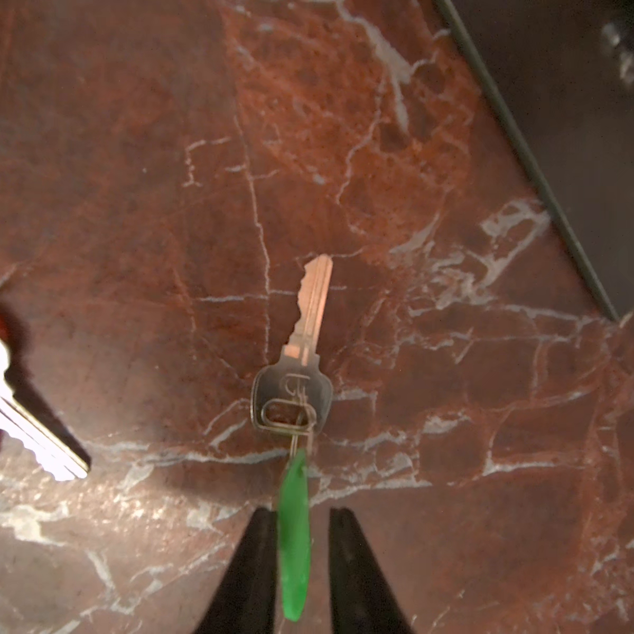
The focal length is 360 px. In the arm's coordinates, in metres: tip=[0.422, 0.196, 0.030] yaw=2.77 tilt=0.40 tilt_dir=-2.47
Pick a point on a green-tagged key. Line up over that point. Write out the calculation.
Green-tagged key: pixel (296, 384)
Going straight down, the gripper lands at: (297, 502)
Offset right in the image ≈ 0.001 m
Offset up in the image ≈ 0.030 m
Image right, in the arm's axes = (cos(yaw), sin(yaw)) = (cos(2.77), sin(2.77)) = (-0.932, 0.363)
Image up, in the arm's axes = (-sin(yaw), cos(yaw)) = (-0.363, -0.932)
Move = offset right × image right + offset up × image up = 0.001 × (-0.932, 0.363) + 0.030 × (-0.363, -0.932) = (-0.012, -0.028) m
New position = tip + move = (0.422, 0.196) + (-0.012, -0.028) = (0.410, 0.168) m
Length of the move = √((-0.012)² + (-0.028)²) = 0.030 m
Lined up to begin with (within 0.02 m)? 0.030 ≥ 0.02, so no
